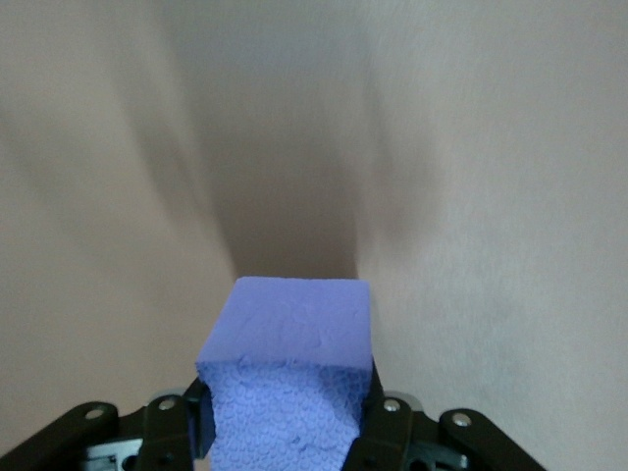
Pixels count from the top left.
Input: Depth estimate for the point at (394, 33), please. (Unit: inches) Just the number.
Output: 6.4
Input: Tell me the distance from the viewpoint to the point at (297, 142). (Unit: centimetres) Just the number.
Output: 18.3
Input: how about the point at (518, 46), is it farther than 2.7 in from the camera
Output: Yes
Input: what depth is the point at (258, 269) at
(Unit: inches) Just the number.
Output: 8.2
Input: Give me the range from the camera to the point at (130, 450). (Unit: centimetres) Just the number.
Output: 9.7
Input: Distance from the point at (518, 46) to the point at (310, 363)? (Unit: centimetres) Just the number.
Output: 15.0
